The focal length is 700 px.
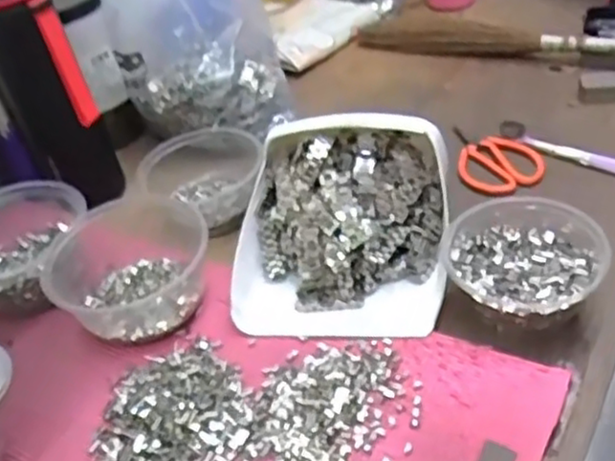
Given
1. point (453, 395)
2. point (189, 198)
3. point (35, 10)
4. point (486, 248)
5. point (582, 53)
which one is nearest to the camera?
point (453, 395)

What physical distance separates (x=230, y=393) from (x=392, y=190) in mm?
183

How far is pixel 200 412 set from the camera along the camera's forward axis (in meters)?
0.431

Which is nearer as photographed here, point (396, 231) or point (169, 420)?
point (169, 420)

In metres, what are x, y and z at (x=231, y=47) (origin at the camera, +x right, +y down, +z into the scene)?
(-0.069, -0.169, 0.653)

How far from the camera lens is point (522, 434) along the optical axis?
395mm

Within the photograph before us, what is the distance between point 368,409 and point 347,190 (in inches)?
6.44

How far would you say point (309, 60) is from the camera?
782 mm

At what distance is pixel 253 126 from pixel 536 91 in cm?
27.4

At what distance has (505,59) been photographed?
2.412 feet

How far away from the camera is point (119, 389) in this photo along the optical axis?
45.4 cm

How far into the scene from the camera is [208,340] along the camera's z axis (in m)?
0.485

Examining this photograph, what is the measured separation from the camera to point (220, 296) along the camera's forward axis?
0.514 m

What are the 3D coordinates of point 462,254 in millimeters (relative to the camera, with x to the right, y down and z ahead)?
(106, 17, 477)

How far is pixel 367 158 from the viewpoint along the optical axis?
525mm

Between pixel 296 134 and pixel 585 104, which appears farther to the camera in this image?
pixel 585 104

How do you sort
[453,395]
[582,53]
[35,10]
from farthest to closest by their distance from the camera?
1. [582,53]
2. [35,10]
3. [453,395]

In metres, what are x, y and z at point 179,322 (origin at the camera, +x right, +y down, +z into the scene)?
(-0.088, 0.063, 0.488)

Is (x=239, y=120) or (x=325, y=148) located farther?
(x=239, y=120)

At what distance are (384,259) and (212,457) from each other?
17.6 centimetres

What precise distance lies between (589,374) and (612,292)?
70 mm

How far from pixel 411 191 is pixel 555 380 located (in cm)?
17.2

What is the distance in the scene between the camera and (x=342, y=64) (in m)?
0.791
